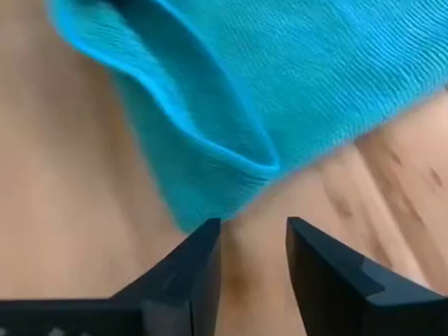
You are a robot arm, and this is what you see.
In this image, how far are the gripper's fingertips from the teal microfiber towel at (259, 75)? It's 6.7 cm.
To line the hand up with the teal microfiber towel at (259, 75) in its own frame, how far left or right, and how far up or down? The gripper should go 0.4 cm right and 4.7 cm up.
